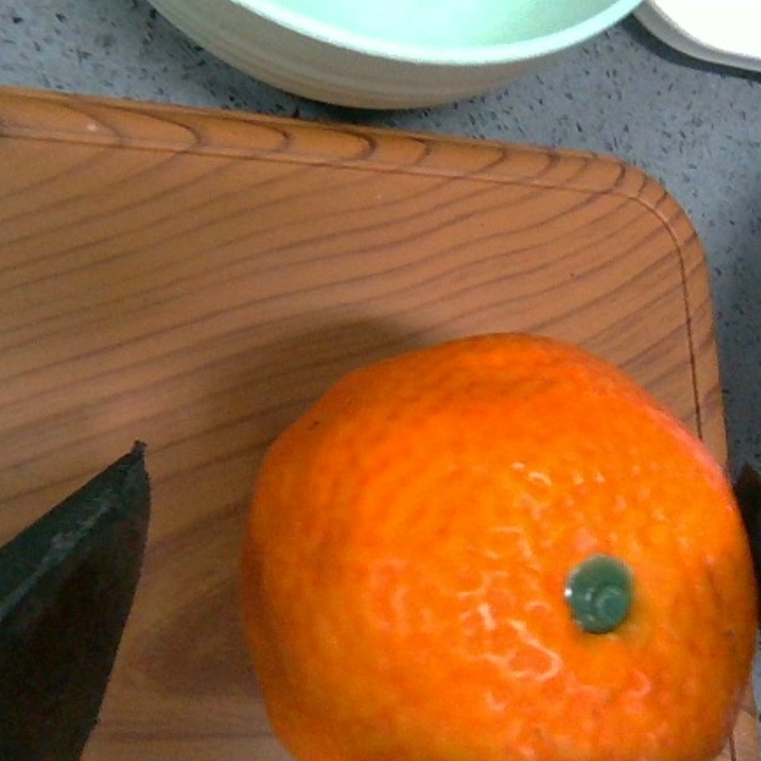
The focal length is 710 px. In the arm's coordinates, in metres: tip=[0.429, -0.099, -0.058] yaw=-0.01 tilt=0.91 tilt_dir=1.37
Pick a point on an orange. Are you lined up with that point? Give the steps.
Orange: at (490, 557)
Going straight down, the gripper lands at: (438, 483)
Offset right in the image ≈ -0.002 m
Offset up in the image ≈ -0.012 m
Image right, in the arm's axes = (cos(yaw), sin(yaw)) = (cos(-0.01), sin(-0.01)) = (1.000, -0.010)
Image up, in the arm's axes = (-sin(yaw), cos(yaw)) = (0.010, 1.000)
Move = offset right * image right + offset up * image up = -0.002 * (1.000, -0.010) + (-0.012) * (0.010, 1.000) = (-0.002, -0.012) m
Goal = tip + move = (0.429, -0.099) + (-0.002, -0.012) = (0.427, -0.111) m
Length of the move = sqrt((-0.002)^2 + (-0.012)^2) = 0.012 m
Lined up (within 0.02 m)? 0.012 < 0.02, so yes
